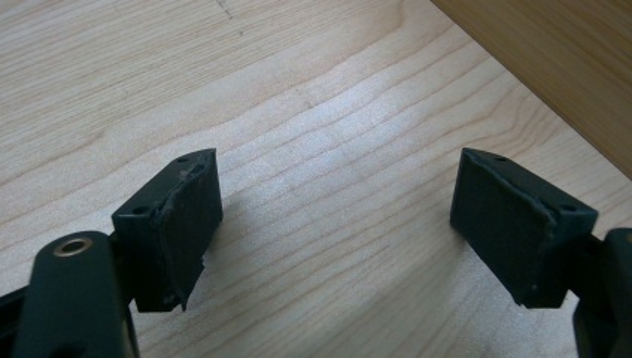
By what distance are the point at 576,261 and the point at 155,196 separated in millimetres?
86

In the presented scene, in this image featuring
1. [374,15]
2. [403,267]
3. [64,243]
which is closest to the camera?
[64,243]

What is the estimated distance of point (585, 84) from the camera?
0.344 ft

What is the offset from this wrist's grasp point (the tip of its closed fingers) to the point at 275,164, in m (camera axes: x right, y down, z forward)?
(-0.018, 0.000, 0.001)

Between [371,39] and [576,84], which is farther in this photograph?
[371,39]

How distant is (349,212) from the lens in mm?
102

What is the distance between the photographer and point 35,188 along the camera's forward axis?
0.341ft

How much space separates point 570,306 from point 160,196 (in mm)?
111

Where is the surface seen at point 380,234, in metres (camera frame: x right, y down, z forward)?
(0.020, 0.017, 0.099)

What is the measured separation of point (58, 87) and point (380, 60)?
124 millimetres

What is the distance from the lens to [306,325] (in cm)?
8.8

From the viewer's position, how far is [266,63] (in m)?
0.127

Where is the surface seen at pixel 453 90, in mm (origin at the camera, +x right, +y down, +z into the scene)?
(52, -34, 123)

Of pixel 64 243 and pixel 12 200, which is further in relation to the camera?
pixel 12 200

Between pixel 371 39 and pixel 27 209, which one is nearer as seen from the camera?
pixel 27 209

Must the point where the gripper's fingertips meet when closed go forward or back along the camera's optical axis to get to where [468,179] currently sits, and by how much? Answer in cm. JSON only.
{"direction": "back", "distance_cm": 2.3}

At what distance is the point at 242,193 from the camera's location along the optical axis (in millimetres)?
104

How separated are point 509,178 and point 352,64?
7.6cm

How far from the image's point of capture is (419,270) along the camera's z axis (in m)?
0.095

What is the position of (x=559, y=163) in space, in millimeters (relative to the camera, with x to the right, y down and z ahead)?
(84, -6, 110)

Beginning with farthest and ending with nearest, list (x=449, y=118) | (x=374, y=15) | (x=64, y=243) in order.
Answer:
1. (x=374, y=15)
2. (x=449, y=118)
3. (x=64, y=243)

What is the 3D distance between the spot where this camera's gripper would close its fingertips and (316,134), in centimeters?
1.3

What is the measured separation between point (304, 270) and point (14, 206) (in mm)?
94

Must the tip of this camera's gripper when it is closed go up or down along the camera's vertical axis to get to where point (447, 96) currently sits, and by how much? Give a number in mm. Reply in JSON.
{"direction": "up", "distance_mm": 27}

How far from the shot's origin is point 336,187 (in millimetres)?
106

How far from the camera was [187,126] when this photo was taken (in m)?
0.115

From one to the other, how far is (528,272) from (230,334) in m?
0.074
